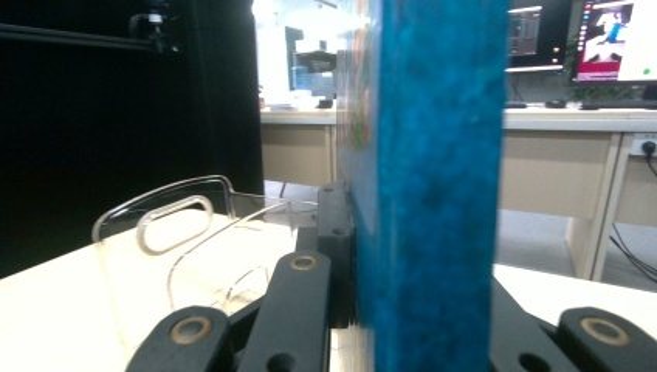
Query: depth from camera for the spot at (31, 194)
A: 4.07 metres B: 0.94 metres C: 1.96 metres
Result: B
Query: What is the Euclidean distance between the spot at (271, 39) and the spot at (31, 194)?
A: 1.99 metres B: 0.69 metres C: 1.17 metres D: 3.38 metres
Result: A
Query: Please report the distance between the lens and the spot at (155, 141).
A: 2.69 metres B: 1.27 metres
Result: B
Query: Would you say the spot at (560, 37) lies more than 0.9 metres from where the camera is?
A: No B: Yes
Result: B
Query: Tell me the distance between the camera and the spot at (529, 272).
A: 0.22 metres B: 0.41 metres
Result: B
